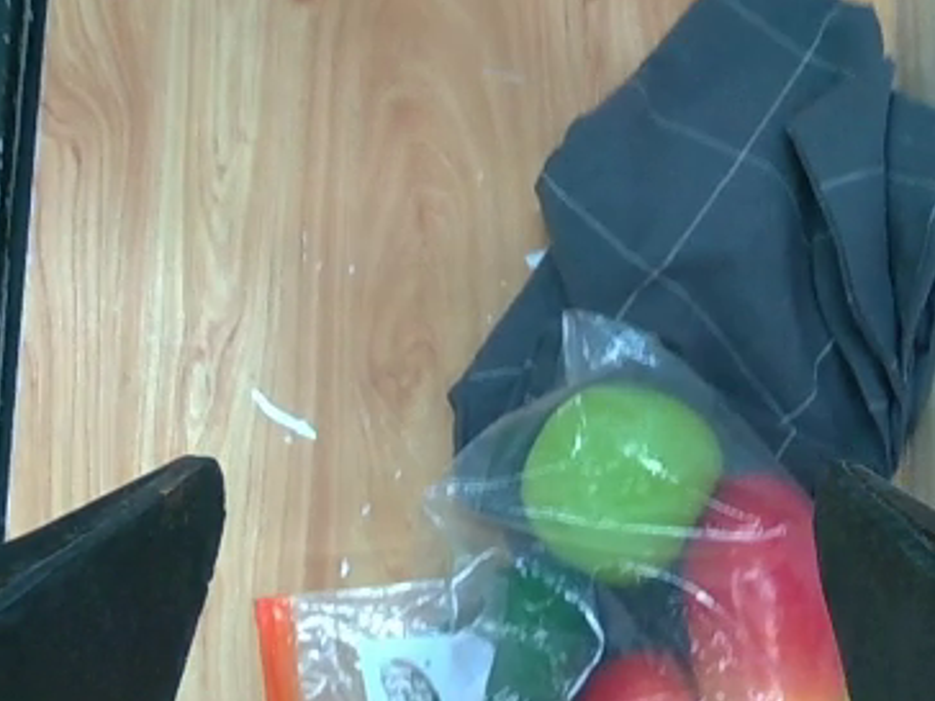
Suppose the frame were flipped horizontally; would the lime fruit seen at (617, 478) then be leftward of the red-yellow fruit seen at (784, 632)?
(a) no
(b) yes

a

Quick one: tapping the red-yellow fruit seen at (784, 632) to move it nearer the lime fruit seen at (617, 478). left or right side, as seen in the image?
(a) right
(b) left

a

Is the part of the cloth seen at (746, 209) lost if only the right half of the frame is kept?
(a) no
(b) yes

a

Would you be wrong to say the cloth seen at (746, 209) is in neither the centre nor the left of the picture?
(a) yes
(b) no

b

